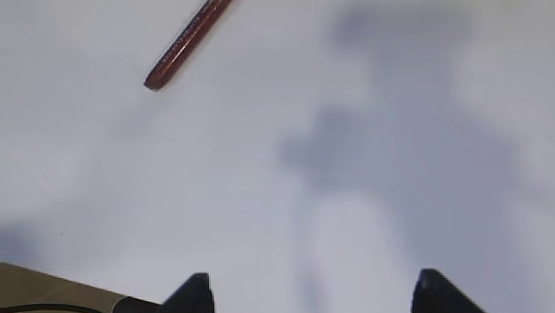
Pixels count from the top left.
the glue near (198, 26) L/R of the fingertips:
left
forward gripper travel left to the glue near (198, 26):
0.30 m
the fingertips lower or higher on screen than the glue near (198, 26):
lower
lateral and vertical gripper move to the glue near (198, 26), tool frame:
0.08 m left, 0.03 m up
